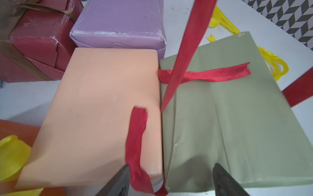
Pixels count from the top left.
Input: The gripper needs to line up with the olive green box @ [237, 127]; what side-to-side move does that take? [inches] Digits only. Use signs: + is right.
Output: 3.0
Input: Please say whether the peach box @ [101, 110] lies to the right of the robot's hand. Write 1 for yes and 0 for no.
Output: 0
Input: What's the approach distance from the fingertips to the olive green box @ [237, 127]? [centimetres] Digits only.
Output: 2.7
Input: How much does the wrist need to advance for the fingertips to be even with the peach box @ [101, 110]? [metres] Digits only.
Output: 0.049
